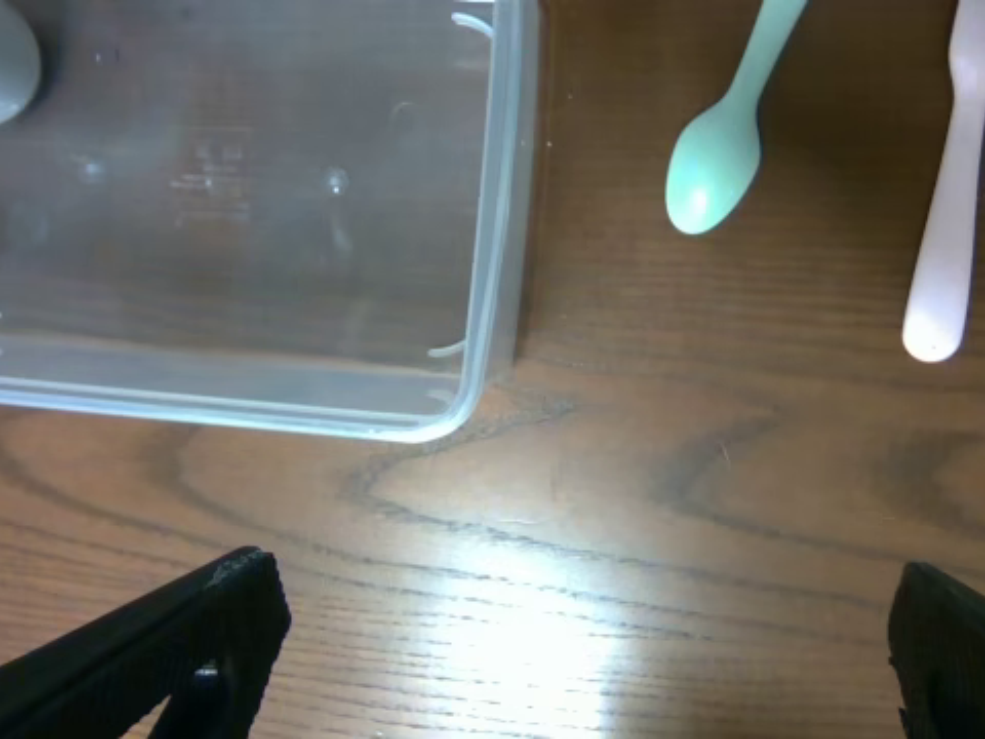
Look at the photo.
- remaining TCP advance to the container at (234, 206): 22.8 cm
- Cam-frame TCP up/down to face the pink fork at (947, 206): up
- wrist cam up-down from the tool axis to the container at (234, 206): up by 1.3 cm
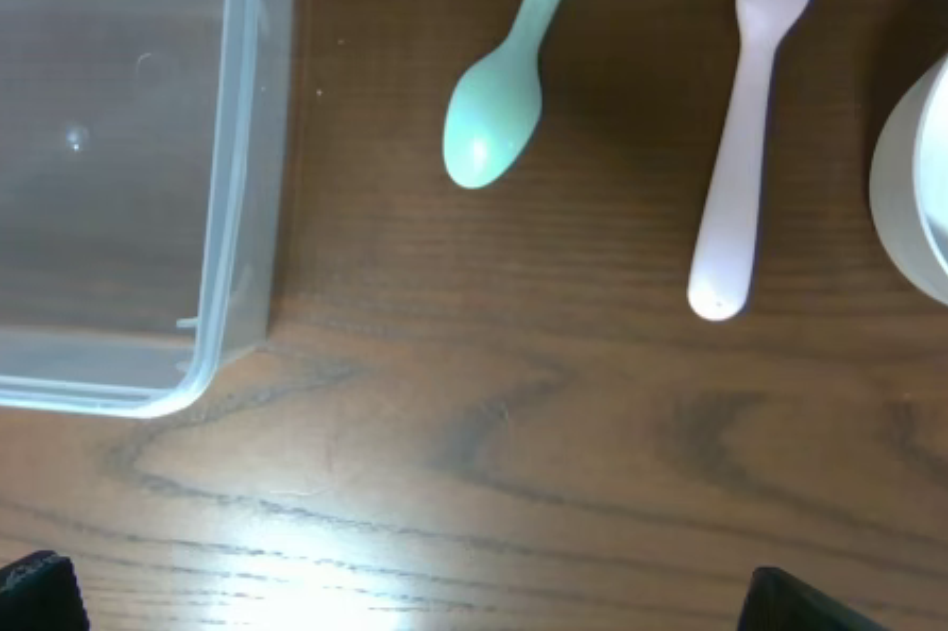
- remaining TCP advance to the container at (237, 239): 20.0 cm
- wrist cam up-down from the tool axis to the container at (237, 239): up by 0.2 cm
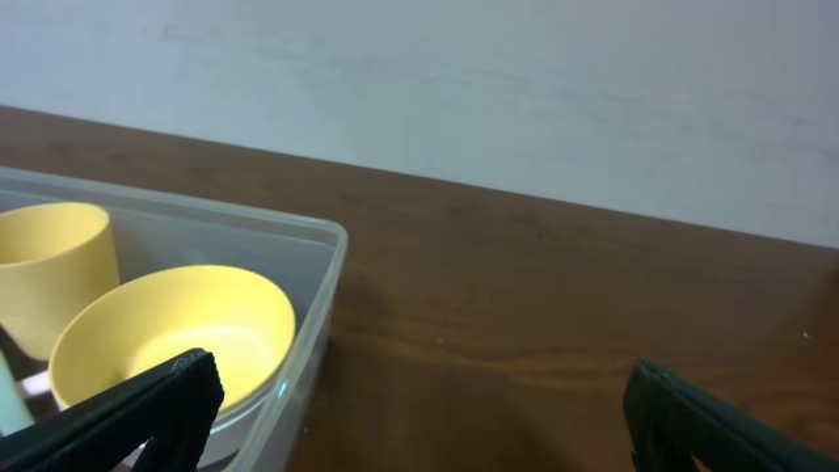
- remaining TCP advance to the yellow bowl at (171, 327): 15.4 cm
